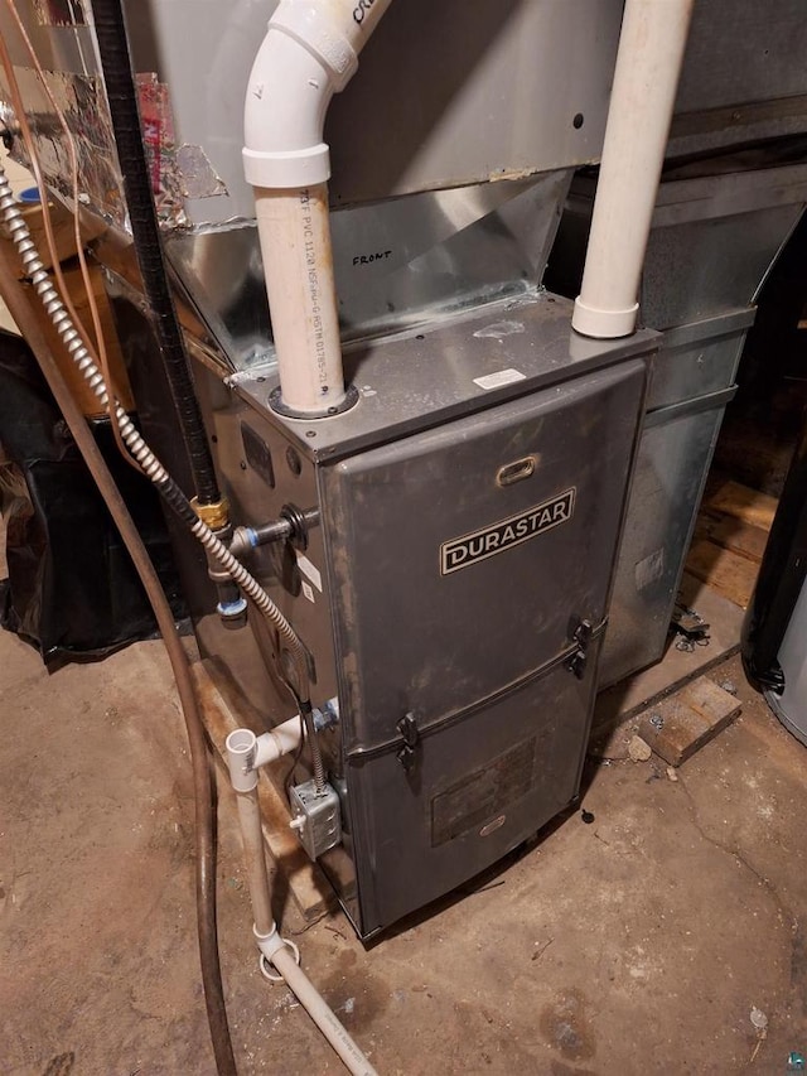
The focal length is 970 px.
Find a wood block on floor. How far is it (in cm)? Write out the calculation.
Location: (272, 811)
Edges: (194, 665), (320, 912)
Size in the image = √((320 - 194)² + (912 - 665)²) = 277 px
True size ≈ 50.1 cm
Distance from the camera = focal length · true size / size in the image = 970 · 50.1 / 277 = 175.4 cm
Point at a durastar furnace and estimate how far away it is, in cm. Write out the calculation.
Location: (447, 582)
Edges: (411, 910), (477, 314)
Size in the image = √((477 - 411)² + (910 - 314)²) = 600 px
True size ≈ 79.9 cm
Distance from the camera = focal length · true size / size in the image = 970 · 79.9 / 600 = 129.2 cm
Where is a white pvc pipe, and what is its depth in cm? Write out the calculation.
Location: (259, 751)
Edges: (230, 771), (301, 723)
Size in the image = √((301 - 230)² + (771 - 723)²) = 86 px
True size ≈ 12.2 cm
Distance from the camera = focal length · true size / size in the image = 970 · 12.2 / 86 = 137.6 cm
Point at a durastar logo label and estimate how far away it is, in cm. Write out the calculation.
Location: (506, 534)
Edges: (440, 564), (574, 502)
Size in the image = √((574 - 440)² + (564 - 502)²) = 148 px
True size ≈ 19.1 cm
Distance from the camera = focal length · true size / size in the image = 970 · 19.1 / 148 = 125.2 cm
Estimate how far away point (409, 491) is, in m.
1.150
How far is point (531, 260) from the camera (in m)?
1.417
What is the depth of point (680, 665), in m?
2.121
